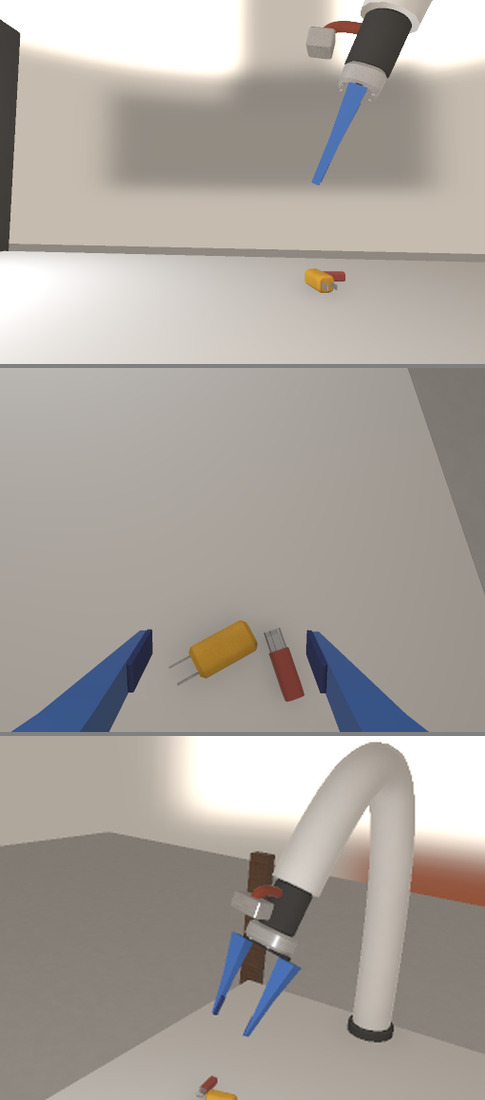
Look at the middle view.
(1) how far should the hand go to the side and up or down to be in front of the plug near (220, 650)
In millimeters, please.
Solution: left by 9 millimetres, then down by 52 millimetres
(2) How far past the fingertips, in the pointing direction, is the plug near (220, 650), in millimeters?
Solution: 109 millimetres
